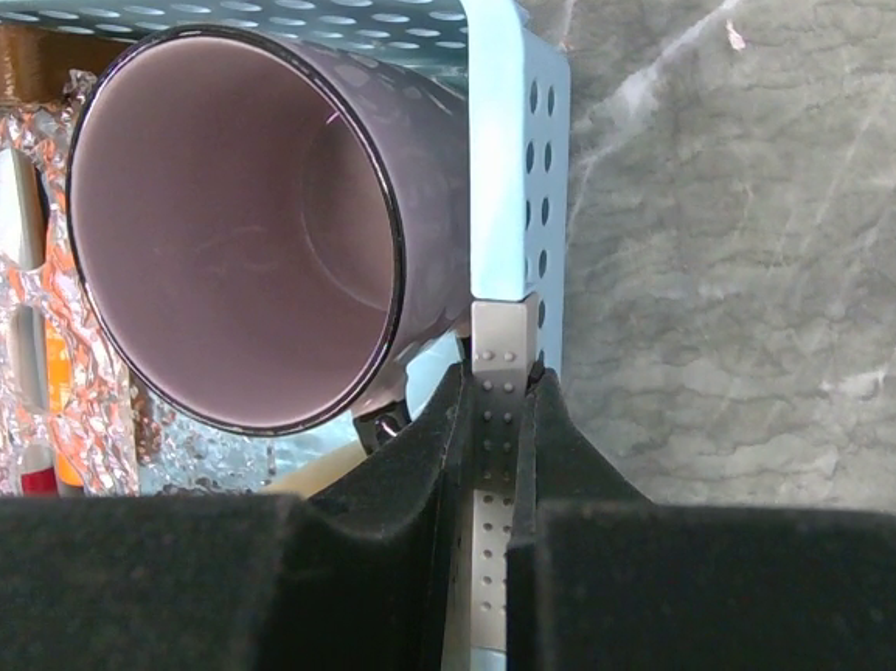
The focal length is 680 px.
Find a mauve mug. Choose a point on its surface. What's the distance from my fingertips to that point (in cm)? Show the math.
Where the fingertips would meet: pixel (504, 380), depth ≈ 14.9 cm
Mauve mug: pixel (233, 222), depth ≈ 18.0 cm
Forward = object depth - fingertip depth = 18.0 - 14.9 = 3.1 cm
Right of the fingertips ≈ -7.4 cm
Down from the fingertips ≈ -3.8 cm
Distance = √(forward² + right² + down²) = √(3.1² + (-7.4)² + (-3.8)²) = 8.9 cm
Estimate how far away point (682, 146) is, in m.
0.20
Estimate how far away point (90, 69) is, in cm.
17.8
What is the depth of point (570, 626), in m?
0.03
